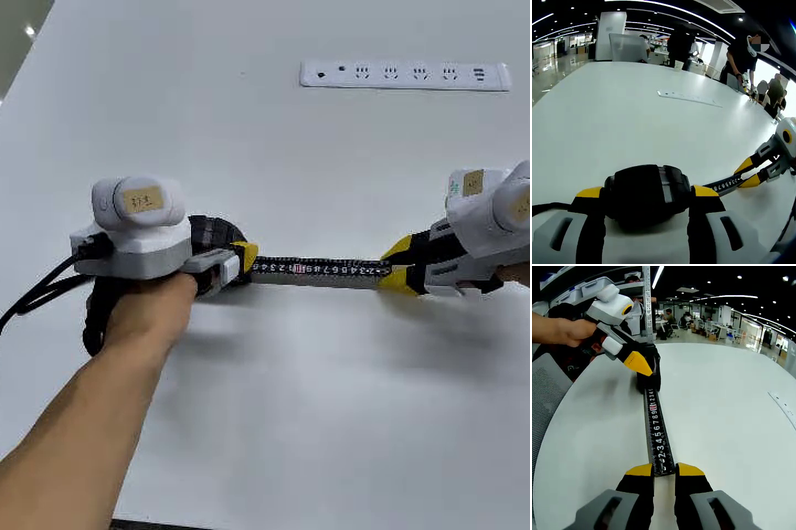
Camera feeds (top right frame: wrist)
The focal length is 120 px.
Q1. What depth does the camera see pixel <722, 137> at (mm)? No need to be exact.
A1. 308 mm

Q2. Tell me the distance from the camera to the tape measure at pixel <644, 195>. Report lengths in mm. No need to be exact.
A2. 69 mm

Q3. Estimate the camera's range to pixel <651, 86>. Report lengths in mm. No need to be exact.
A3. 458 mm

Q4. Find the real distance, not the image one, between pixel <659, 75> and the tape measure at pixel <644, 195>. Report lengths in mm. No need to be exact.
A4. 678 mm

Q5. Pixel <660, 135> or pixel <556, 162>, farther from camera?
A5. Pixel <660, 135>

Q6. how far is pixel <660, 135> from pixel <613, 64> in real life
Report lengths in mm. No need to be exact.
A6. 787 mm

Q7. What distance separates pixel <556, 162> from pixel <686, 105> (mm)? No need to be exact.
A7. 403 mm

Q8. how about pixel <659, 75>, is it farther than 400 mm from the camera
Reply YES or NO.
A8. YES

